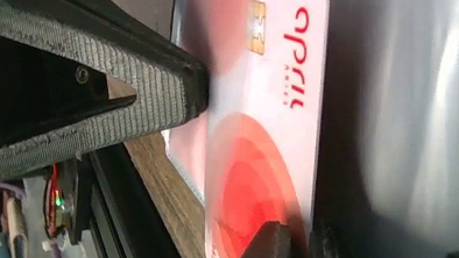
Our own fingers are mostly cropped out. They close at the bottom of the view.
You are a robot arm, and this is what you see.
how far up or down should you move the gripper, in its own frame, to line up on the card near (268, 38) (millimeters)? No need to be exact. 40 up
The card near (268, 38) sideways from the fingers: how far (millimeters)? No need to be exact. 7 left
